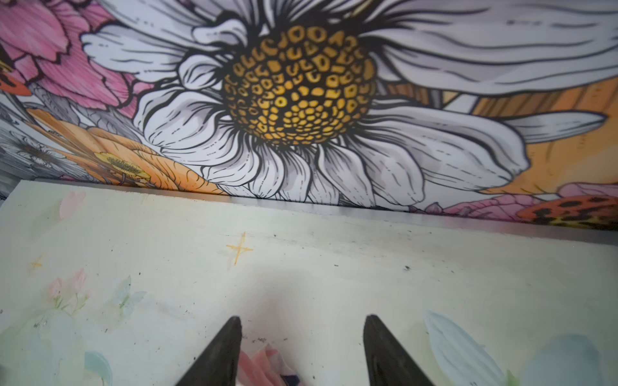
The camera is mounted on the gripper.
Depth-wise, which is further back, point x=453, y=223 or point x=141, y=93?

point x=453, y=223

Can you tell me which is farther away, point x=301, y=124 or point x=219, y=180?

point x=219, y=180

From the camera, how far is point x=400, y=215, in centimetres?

22.1 centimeters

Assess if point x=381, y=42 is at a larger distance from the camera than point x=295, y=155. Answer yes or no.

no

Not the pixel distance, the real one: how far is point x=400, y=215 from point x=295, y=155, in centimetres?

12.2 centimeters

